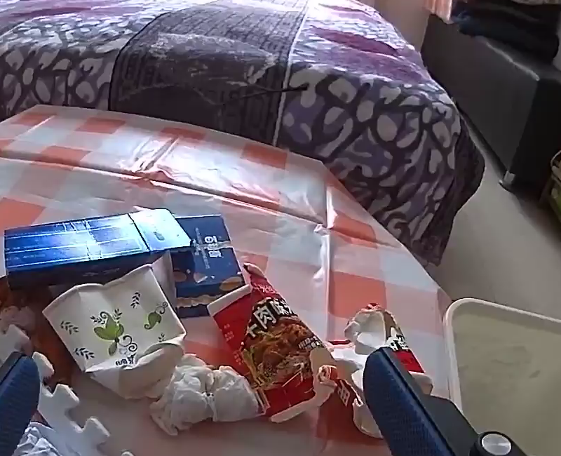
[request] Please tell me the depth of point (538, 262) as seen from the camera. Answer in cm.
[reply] 97.6 cm.
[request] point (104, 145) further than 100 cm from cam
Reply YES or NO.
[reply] NO.
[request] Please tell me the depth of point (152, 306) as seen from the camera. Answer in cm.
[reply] 28.2 cm.
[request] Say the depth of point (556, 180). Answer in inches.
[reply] 44.0 in.
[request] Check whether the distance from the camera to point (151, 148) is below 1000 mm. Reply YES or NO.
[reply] YES.
